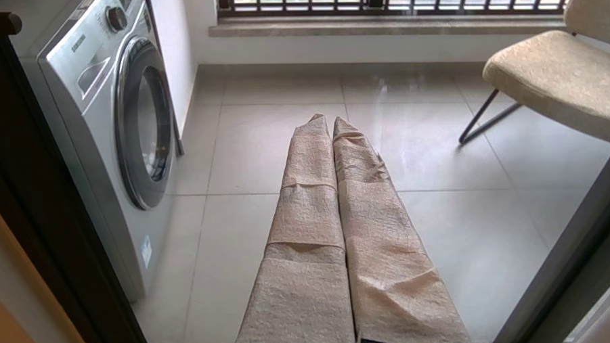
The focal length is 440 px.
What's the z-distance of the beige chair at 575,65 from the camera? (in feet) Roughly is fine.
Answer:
5
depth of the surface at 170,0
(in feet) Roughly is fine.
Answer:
5
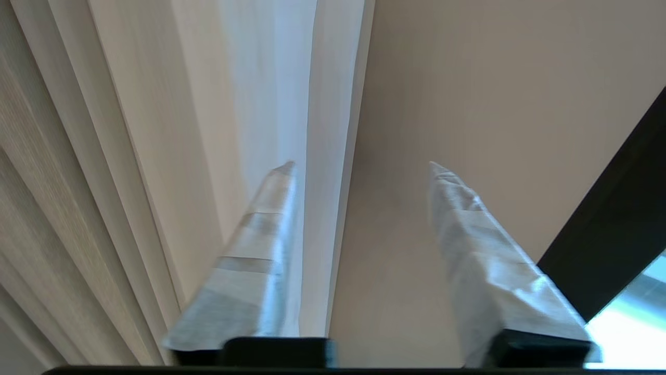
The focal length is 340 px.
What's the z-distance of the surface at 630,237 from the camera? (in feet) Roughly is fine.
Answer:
1
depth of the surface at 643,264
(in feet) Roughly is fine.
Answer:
1
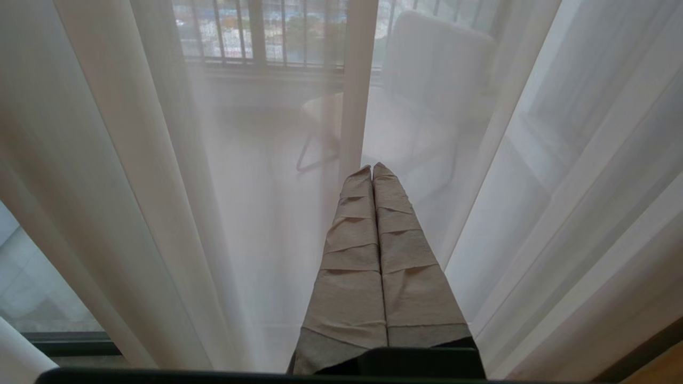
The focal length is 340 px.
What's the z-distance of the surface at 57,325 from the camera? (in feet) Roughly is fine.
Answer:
4
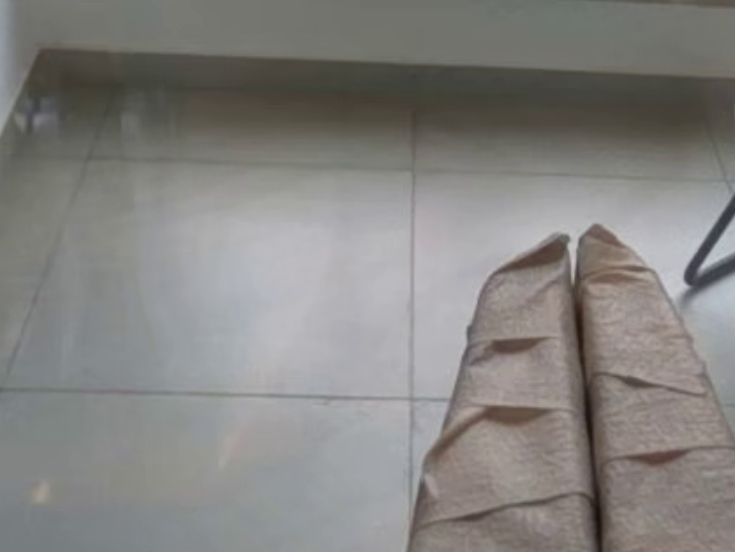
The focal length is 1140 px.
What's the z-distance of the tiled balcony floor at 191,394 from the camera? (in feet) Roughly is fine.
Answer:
5
